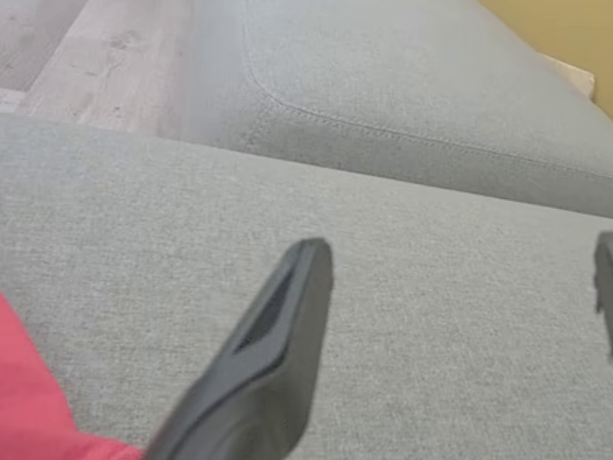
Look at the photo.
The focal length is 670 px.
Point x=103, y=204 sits 35.9 centimeters from the camera.
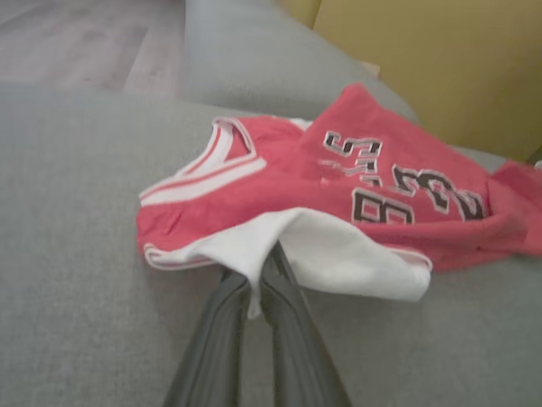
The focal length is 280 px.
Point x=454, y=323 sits 18.5 centimeters from the camera.
